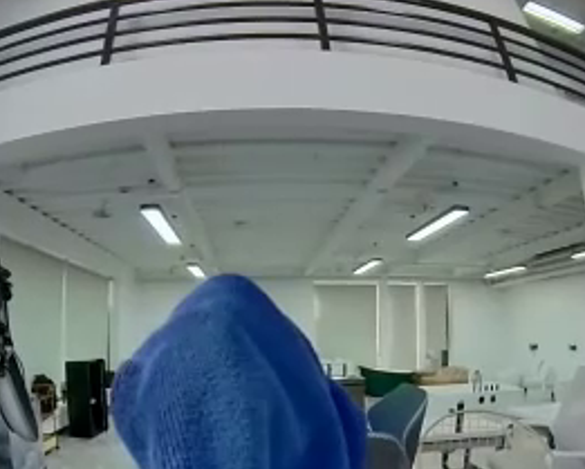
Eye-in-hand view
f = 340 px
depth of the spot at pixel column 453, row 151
approx. 3.041 metres

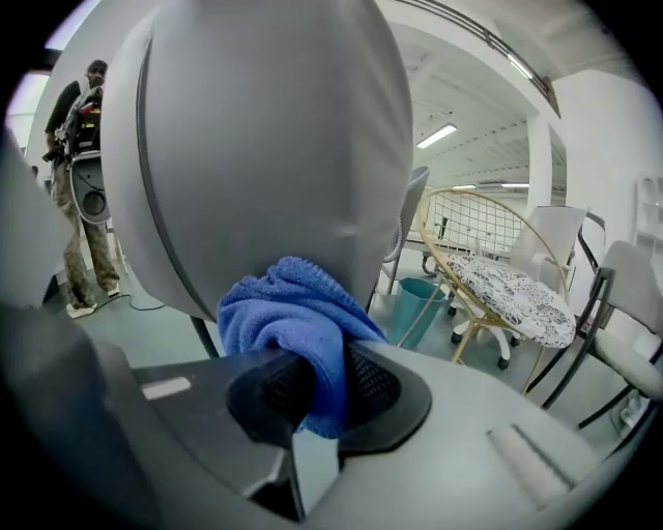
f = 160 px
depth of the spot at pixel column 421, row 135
approx. 2.647 metres

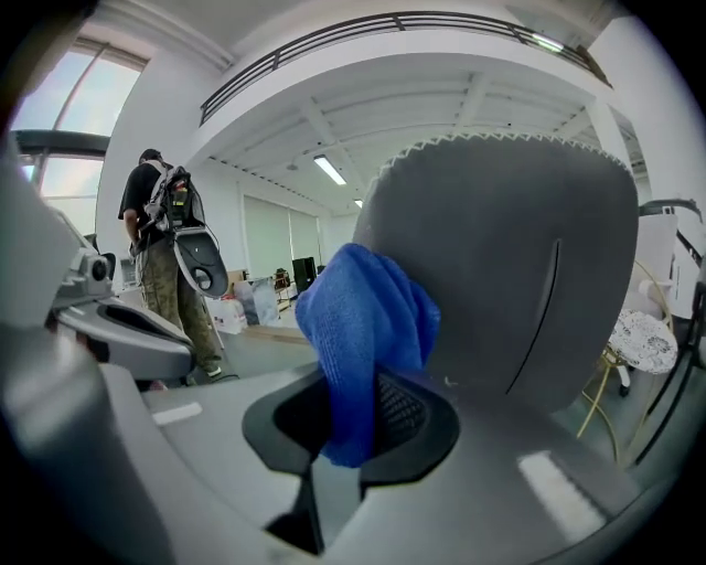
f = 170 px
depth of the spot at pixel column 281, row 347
approx. 1.508 metres

